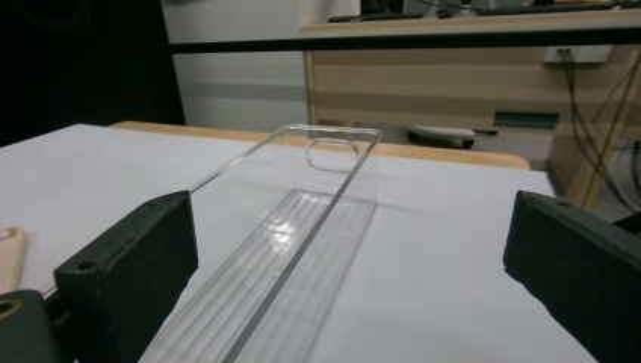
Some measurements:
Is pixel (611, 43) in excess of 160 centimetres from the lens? Nope.
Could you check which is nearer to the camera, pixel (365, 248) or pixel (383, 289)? Pixel (383, 289).
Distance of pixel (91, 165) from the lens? 46.1 centimetres.
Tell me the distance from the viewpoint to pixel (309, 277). 23.6 centimetres.
